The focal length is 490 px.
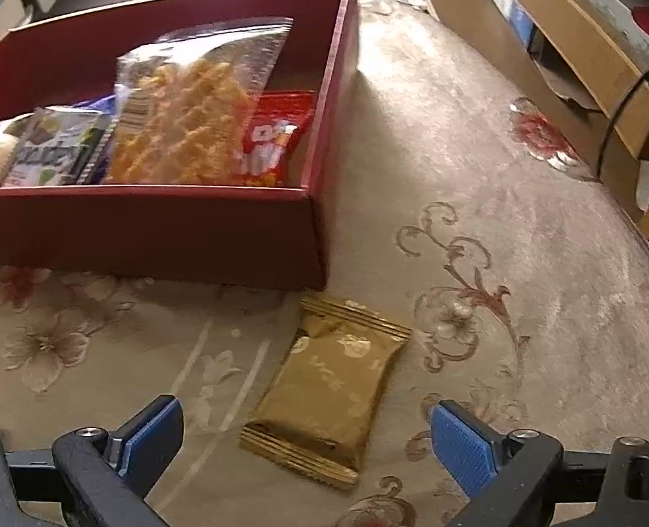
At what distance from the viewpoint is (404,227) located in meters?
0.25

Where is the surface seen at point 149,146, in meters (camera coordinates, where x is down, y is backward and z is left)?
(-0.053, -0.205, 0.077)

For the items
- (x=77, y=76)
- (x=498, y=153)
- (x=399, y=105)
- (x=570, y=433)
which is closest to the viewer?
(x=570, y=433)

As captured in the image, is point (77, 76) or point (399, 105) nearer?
point (399, 105)

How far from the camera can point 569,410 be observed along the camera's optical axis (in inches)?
7.47

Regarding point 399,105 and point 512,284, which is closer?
point 512,284

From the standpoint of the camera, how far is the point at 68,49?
0.32 metres

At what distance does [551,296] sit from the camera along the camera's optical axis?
22.0 cm

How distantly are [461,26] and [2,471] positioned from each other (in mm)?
744

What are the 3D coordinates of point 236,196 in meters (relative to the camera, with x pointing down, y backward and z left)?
(-0.024, -0.174, 0.032)

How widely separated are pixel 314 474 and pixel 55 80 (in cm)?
35.1

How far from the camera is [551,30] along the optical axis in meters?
0.38

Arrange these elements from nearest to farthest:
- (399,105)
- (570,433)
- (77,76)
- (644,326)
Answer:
(570,433) → (644,326) → (399,105) → (77,76)

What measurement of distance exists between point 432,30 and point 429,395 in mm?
286

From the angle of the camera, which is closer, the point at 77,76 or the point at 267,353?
the point at 267,353

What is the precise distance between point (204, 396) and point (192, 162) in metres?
0.10

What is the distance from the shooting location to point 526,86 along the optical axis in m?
0.56

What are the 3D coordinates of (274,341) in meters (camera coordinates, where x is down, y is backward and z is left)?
(0.035, -0.219, 0.023)

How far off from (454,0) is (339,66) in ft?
2.01

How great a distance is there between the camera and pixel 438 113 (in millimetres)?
293

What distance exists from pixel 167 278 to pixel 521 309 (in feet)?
0.56

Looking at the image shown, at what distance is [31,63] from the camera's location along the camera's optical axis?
0.33 meters

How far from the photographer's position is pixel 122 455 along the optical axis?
0.296 ft
